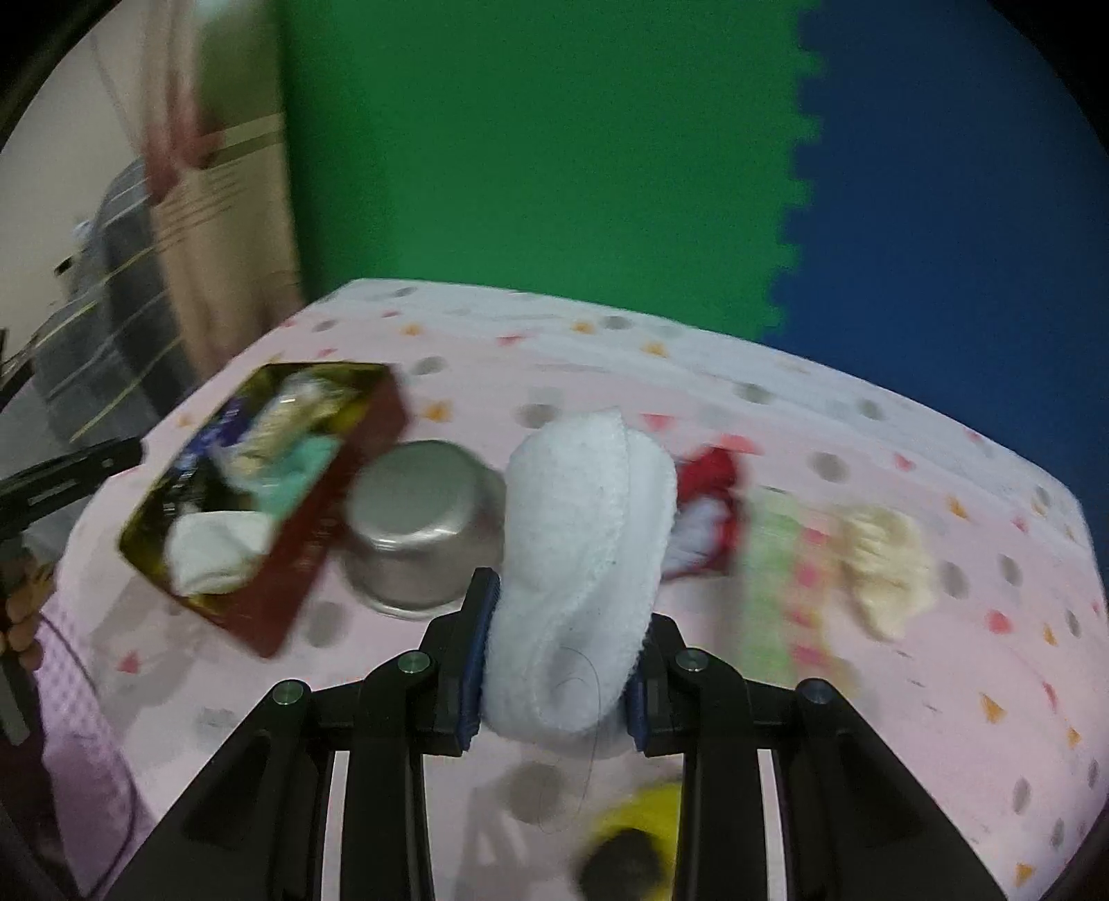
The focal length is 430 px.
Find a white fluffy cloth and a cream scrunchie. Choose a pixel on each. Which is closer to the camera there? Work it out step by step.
White fluffy cloth: at (590, 541), depth ≈ 9.0 cm
Cream scrunchie: at (888, 562), depth ≈ 20.4 cm
Compare the depths: 9.0 < 20.4
Closer: white fluffy cloth
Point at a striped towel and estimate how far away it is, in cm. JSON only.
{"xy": [791, 583], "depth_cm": 20.0}
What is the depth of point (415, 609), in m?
0.231
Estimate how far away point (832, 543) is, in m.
0.241
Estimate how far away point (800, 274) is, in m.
0.366
